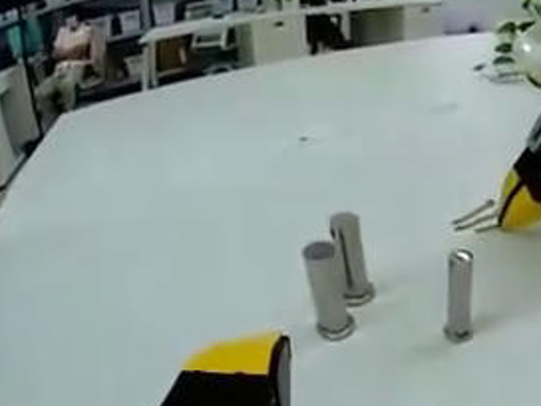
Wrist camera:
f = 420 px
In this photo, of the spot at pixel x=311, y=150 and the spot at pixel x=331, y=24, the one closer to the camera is the spot at pixel x=311, y=150.
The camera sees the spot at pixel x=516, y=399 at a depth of 18.2 cm.
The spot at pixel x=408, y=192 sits 39.8 cm from the camera.
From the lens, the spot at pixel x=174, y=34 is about 301.3 cm away.
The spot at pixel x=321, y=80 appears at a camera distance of 84.8 cm.
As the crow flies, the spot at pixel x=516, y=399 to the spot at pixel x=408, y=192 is 24.9 cm.
